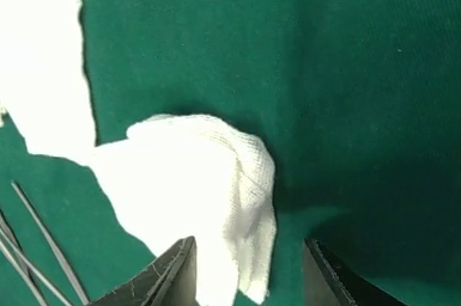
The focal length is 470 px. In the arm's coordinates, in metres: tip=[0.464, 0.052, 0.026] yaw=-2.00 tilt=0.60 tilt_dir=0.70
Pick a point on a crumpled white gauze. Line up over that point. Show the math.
Crumpled white gauze: at (201, 179)
Going straight down, the gripper lands at: (264, 232)
Error right in the picture ≈ -0.016 m
Error up in the picture ≈ 0.021 m
Picture right, in the arm's axes = (cos(yaw), sin(yaw)) = (cos(-2.00), sin(-2.00)) = (-0.416, -0.909)
Picture up, in the arm's axes = (-sin(yaw), cos(yaw)) = (0.909, -0.416)
Move = error right * picture right + error up * picture up = -0.016 * (-0.416, -0.909) + 0.021 * (0.909, -0.416) = (0.026, 0.006) m
Goal = tip + move = (0.464, 0.052) + (0.026, 0.006) = (0.490, 0.058) m
Distance to move = sqrt(0.026^2 + 0.006^2) = 0.027 m
Lined up already (within 0.02 m)? 0.027 >= 0.02, so no
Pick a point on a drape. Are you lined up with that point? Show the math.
Drape: at (459, 78)
Going straight down, the gripper lands at: (264, 232)
Error right in the picture ≈ 0.046 m
Error up in the picture ≈ 0.062 m
Picture right, in the arm's axes = (cos(yaw), sin(yaw)) = (cos(-2.00), sin(-2.00)) = (-0.416, -0.909)
Picture up, in the arm's axes = (-sin(yaw), cos(yaw)) = (0.909, -0.416)
Move = error right * picture right + error up * picture up = 0.046 * (-0.416, -0.909) + 0.062 * (0.909, -0.416) = (0.037, -0.068) m
Goal = tip + move = (0.464, 0.052) + (0.037, -0.068) = (0.501, -0.016) m
Distance to move = sqrt(0.037^2 + (-0.068)^2) = 0.077 m
Lined up (within 0.02 m)? 0.077 >= 0.02, so no
